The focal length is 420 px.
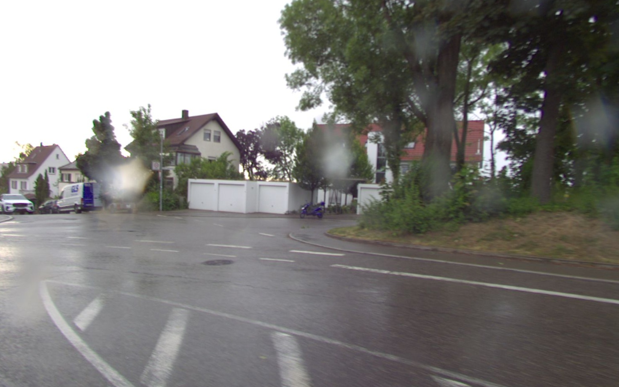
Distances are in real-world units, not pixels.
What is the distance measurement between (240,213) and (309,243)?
22196mm

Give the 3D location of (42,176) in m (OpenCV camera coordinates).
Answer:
(-49.09, -3.10, 74.60)

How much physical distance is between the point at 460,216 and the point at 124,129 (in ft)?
110

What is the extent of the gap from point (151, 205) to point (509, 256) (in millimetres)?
28806

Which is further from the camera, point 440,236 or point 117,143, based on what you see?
point 117,143

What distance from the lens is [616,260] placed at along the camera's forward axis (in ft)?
27.2

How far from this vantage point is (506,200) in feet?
37.8

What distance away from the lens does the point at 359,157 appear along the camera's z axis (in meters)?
42.8

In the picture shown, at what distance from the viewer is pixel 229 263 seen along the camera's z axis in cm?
921

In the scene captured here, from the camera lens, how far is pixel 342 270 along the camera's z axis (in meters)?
8.21

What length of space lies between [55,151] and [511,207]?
8398 centimetres

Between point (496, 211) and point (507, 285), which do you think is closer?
point (507, 285)

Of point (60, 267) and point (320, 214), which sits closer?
point (60, 267)

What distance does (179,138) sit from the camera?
44617mm

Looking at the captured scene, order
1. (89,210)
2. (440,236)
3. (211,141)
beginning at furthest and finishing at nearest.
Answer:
1. (211,141)
2. (89,210)
3. (440,236)

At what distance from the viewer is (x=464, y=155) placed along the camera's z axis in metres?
18.6

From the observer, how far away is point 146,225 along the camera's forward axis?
2097 centimetres

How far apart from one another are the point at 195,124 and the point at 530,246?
4188 centimetres

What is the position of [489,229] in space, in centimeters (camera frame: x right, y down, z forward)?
(454, 90, 1097)

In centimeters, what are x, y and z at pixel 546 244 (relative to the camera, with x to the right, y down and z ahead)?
(523, 111, 965)

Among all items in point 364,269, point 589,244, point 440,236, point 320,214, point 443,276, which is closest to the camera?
point 443,276

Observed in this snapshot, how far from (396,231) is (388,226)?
784 millimetres

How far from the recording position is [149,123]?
36.8m
